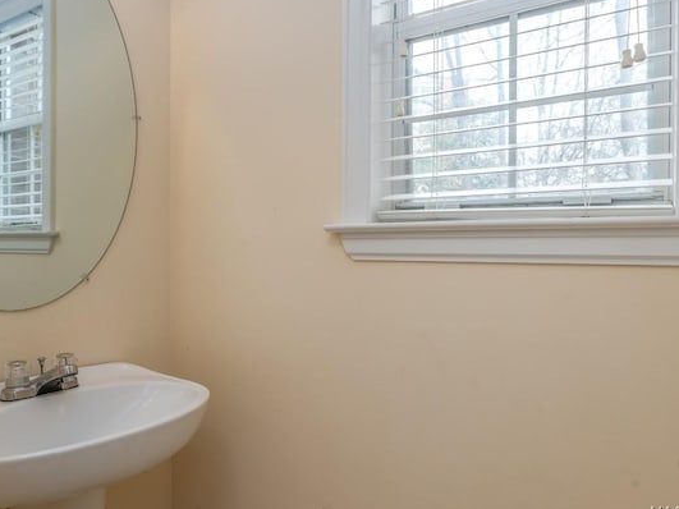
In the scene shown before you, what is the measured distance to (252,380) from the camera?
49.6 inches

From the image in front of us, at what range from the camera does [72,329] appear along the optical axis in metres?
1.20

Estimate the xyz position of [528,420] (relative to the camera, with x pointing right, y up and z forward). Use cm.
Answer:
(35, -31, 90)

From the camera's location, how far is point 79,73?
122cm

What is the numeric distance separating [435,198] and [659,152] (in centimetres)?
40

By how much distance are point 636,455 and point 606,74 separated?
2.23 ft

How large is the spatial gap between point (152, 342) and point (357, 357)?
26.4 inches

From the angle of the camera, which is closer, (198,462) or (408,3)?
(408,3)

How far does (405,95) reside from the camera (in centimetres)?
111

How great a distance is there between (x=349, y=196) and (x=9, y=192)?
82cm

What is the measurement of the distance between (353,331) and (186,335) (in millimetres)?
596

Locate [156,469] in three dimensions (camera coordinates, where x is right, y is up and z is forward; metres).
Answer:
(-0.55, -0.65, 1.40)

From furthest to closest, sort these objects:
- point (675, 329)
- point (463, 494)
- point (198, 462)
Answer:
point (198, 462)
point (463, 494)
point (675, 329)

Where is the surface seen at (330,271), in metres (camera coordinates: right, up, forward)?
(-0.02, -0.04, 1.12)

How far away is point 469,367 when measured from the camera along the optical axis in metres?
0.95

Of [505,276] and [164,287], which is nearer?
[505,276]

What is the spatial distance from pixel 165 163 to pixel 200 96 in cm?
23

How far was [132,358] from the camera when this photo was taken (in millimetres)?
1331

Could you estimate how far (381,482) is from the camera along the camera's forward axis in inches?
41.4

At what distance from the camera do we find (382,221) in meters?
1.10

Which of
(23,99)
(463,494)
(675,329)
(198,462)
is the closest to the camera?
(675,329)

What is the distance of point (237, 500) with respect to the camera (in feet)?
4.22
